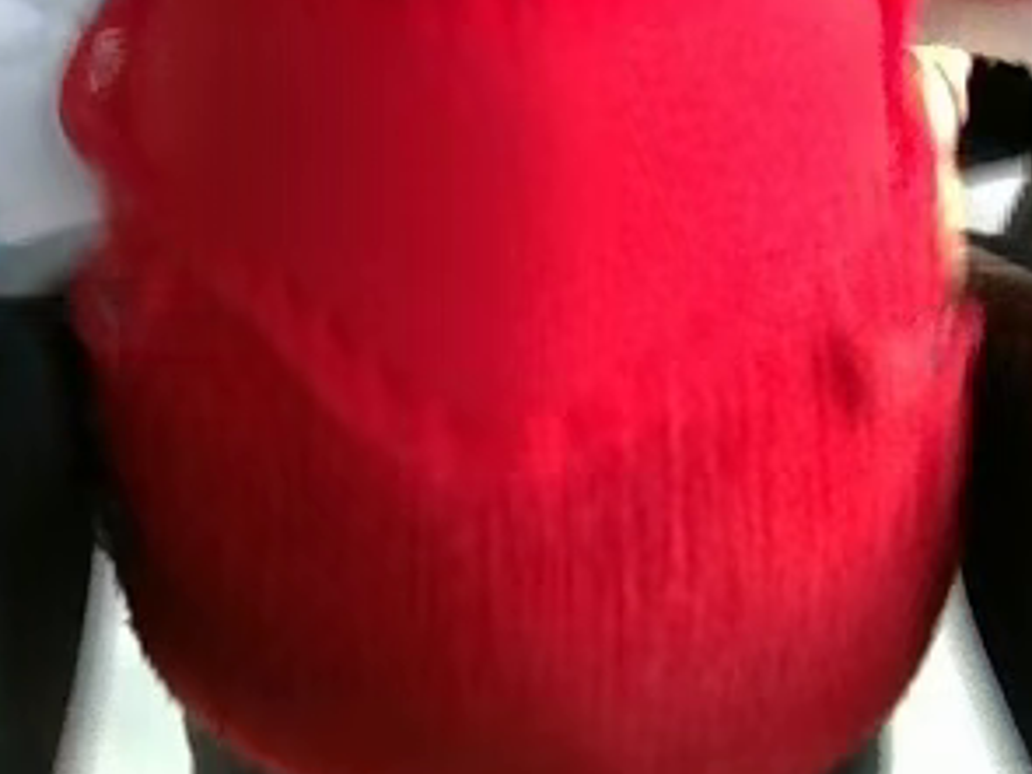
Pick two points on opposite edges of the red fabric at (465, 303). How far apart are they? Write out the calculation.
True size ≈ 5.1 cm
Endpoints: (76, 328), (949, 272)
Apparent size = √((949 − 76)² + (328 − 272)²) = 875 px
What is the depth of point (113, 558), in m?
0.086
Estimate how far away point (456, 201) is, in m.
0.069
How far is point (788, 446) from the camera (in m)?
0.072
